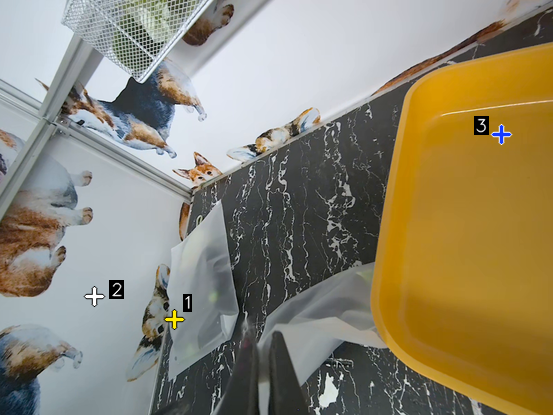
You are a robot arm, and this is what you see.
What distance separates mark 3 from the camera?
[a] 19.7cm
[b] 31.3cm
b
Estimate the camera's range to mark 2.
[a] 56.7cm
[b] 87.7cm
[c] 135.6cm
a
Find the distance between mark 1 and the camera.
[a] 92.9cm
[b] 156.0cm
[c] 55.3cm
c
